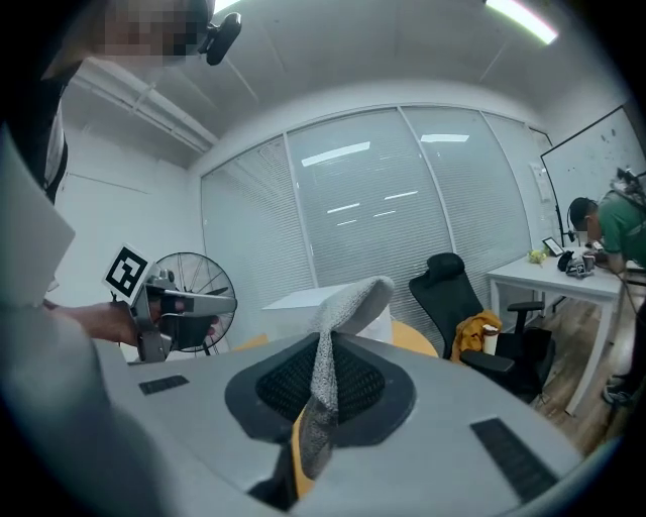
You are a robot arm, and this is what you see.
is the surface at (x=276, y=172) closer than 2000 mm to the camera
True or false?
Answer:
True.
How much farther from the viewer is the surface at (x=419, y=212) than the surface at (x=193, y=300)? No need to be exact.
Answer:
~840 mm.
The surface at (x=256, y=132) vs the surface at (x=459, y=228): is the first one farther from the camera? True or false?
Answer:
True.
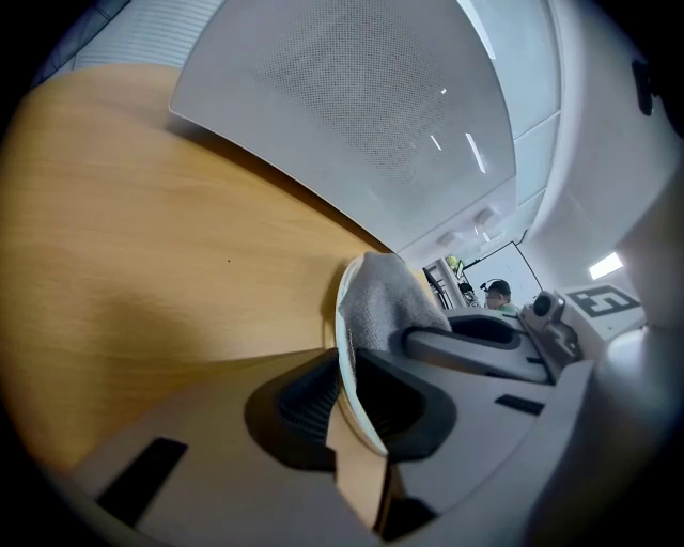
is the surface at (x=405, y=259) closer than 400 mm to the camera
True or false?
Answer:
True.
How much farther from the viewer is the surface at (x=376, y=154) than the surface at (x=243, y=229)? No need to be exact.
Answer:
~30 mm.
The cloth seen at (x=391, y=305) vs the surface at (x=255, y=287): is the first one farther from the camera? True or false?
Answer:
True.
